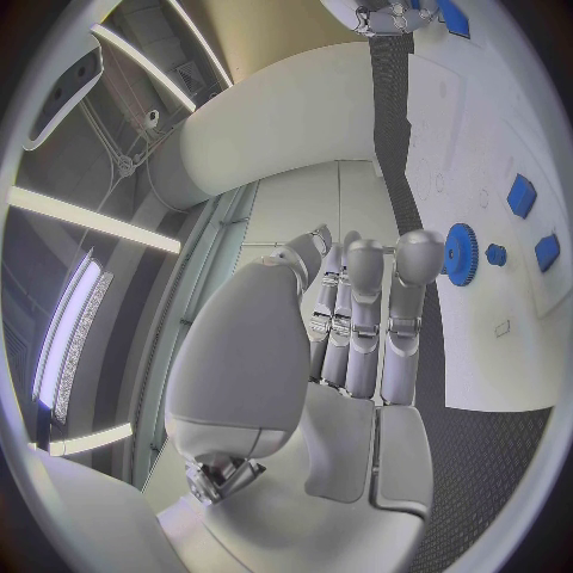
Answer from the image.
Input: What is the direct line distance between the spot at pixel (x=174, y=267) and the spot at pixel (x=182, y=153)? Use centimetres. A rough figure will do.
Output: Around 86 cm
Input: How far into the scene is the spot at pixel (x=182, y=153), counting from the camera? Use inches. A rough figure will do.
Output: Around 43 in
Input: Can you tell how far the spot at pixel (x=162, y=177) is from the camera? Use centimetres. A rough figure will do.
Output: Around 123 cm
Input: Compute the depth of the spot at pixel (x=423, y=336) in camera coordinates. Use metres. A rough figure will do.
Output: Around 0.25 m
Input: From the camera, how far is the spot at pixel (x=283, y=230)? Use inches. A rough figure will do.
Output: Around 51 in
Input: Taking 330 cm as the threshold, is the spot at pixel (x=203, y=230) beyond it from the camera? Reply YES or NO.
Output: NO
